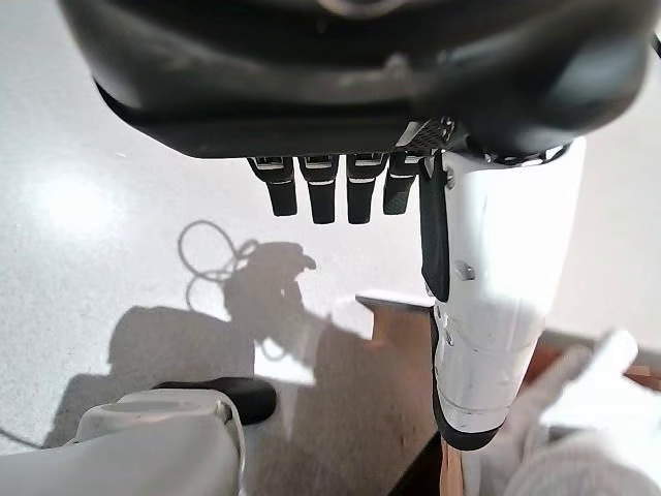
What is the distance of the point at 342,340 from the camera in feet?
1.820

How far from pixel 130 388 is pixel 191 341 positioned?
0.094 meters

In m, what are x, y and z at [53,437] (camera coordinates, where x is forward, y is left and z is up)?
(0.422, 0.363, -0.250)

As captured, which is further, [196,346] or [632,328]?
[632,328]

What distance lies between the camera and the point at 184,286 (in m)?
0.512

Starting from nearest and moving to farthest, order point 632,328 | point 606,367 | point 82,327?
point 606,367
point 82,327
point 632,328

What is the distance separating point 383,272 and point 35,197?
55.6 centimetres

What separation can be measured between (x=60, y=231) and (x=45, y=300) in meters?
0.099

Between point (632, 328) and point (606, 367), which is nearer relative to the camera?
point (606, 367)

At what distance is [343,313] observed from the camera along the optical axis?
1.864 ft

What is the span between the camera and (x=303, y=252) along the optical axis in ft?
1.902

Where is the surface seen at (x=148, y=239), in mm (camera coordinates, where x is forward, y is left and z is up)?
(517, 294, 4)

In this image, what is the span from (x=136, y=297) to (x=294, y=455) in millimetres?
328

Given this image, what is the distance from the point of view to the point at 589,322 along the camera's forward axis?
0.715 meters

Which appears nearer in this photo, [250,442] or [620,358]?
[620,358]

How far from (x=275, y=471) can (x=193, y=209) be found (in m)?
0.416

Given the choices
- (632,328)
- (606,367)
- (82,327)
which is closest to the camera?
(606,367)

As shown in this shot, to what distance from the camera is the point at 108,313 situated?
1.560ft

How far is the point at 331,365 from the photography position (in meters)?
0.538

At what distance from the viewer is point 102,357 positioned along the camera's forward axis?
18.10 inches

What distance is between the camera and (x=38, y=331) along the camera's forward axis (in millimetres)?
449

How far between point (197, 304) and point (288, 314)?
0.139 m

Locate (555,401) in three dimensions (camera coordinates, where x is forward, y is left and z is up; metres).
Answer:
(0.207, -0.135, -0.100)
